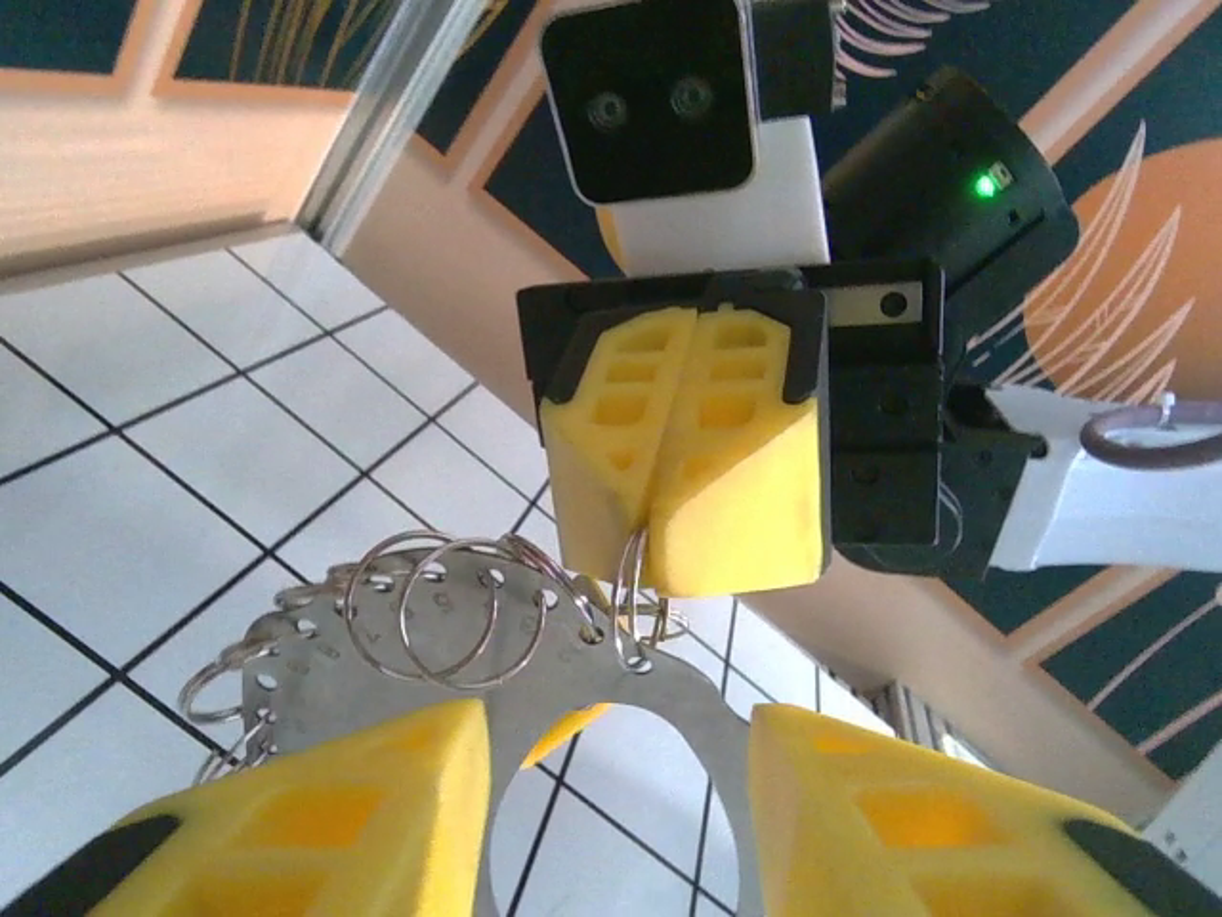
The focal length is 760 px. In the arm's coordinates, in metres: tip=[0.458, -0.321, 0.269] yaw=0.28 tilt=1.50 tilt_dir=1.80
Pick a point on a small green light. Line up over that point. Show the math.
Small green light: at (988, 186)
Where the gripper would land: below the image
Offset right in the image ≈ 0.069 m
Offset up in the image ≈ 0.167 m
Image right, in the arm's axes = (cos(yaw), sin(yaw)) = (cos(0.28), sin(0.28)) = (0.961, 0.276)
Image up, in the arm's axes = (-sin(yaw), cos(yaw)) = (-0.276, 0.961)
Move = offset right × image right + offset up × image up = 0.069 × (0.961, 0.276) + 0.167 × (-0.276, 0.961) = (0.020, 0.180) m
New position = tip + move = (0.458, -0.321) + (0.020, 0.180) = (0.478, -0.141) m
Length of the move = √(0.020² + 0.180²) = 0.181 m
Lined up before the move (within 0.02 m)? 0.181 ≥ 0.02, so no
